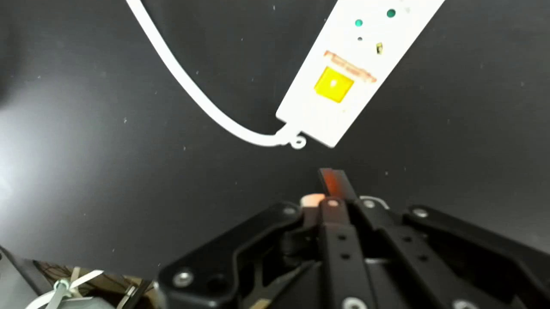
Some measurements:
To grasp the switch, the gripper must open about 20 millimetres.
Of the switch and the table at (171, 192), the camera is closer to the switch.
